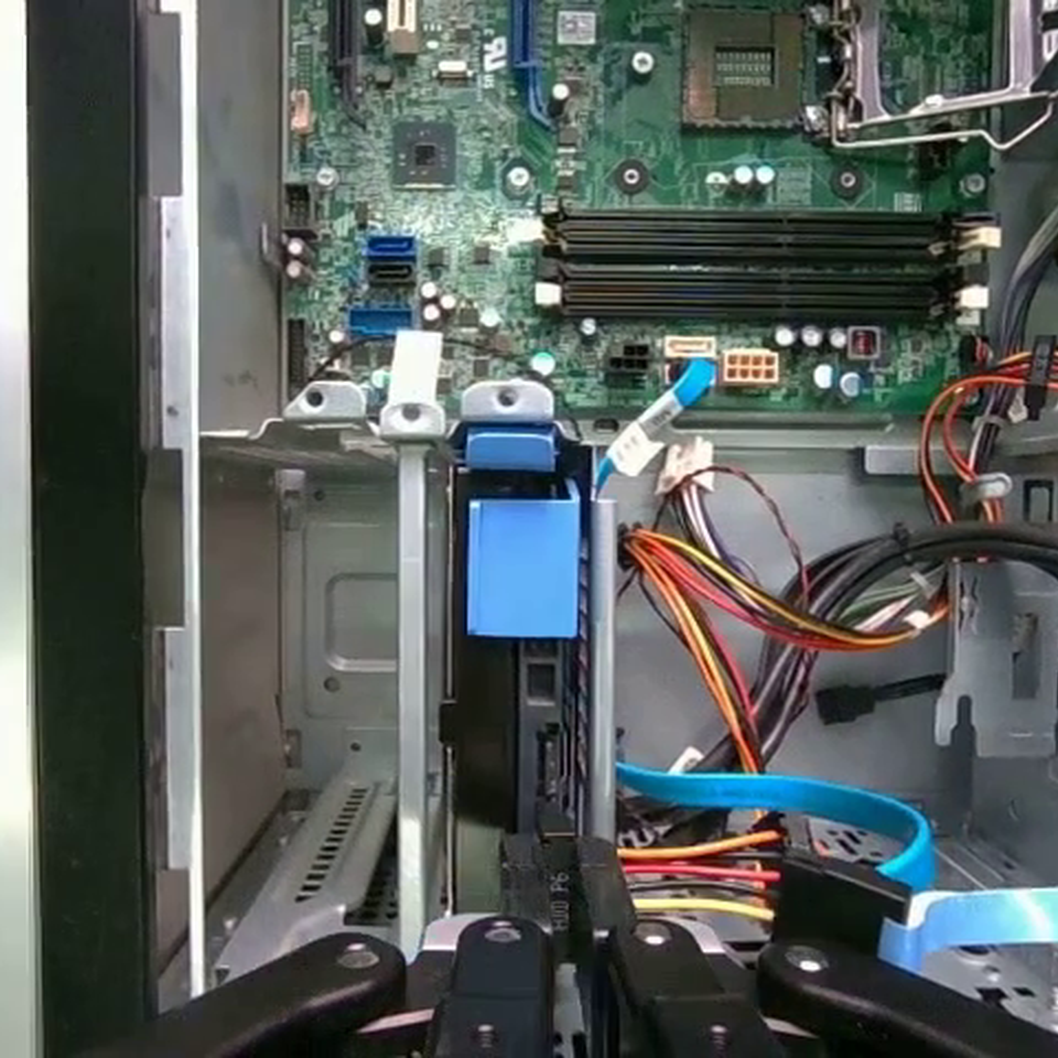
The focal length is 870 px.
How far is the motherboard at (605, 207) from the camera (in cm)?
30.5
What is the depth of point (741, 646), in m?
0.315
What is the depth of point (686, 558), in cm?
26.5
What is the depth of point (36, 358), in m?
0.150
